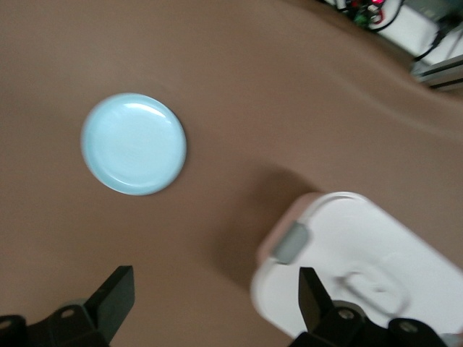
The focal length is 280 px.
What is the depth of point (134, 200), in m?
0.549
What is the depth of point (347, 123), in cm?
55.0
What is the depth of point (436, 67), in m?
0.510
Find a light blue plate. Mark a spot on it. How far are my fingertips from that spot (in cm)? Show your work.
Where the fingertips would meet: at (216, 282), depth ≈ 16.4 cm
Light blue plate: at (132, 140), depth ≈ 52.6 cm
Forward = object depth − fingertip depth = 52.6 − 16.4 = 36.2 cm
Right of the fingertips ≈ -18.0 cm
Down from the fingertips ≈ -13.0 cm
Distance = √(forward² + right² + down²) = √(36.2² + (-18.0)² + (-13.0)²) = 42.5 cm
